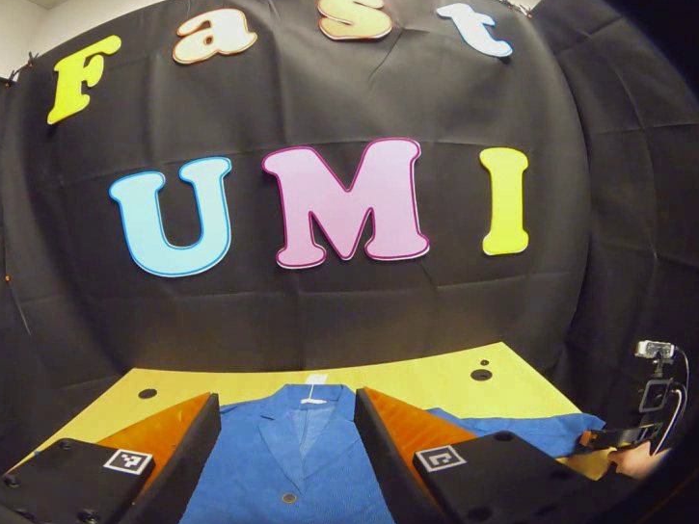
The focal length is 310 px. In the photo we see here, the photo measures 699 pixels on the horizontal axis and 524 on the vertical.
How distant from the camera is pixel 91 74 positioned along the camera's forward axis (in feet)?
1.676

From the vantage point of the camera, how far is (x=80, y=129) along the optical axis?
566mm

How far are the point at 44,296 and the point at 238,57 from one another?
3.310 feet

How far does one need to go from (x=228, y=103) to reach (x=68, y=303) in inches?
33.94

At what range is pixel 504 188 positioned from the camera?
0.683m

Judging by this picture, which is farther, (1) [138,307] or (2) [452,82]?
(1) [138,307]

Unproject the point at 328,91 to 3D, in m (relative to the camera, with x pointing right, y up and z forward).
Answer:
(-0.027, 0.444, 0.613)

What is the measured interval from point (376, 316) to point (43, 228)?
1.083m

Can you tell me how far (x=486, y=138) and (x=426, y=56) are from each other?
0.885 ft

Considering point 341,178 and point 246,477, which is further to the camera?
point 341,178

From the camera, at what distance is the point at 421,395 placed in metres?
0.605

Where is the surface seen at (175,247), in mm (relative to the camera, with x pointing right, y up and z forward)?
(-430, 45, 683)

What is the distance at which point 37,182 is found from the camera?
583mm

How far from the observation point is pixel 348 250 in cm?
71.2

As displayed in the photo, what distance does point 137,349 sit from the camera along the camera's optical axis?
76.4cm

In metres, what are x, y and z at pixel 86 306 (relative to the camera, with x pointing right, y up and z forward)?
(-0.829, -0.166, 0.713)

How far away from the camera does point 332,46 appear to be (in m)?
0.579

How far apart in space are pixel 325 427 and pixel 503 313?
574 millimetres

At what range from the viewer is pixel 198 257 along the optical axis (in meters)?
0.695

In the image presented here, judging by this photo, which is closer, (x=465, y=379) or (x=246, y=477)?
(x=246, y=477)

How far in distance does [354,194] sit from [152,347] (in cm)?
76.6
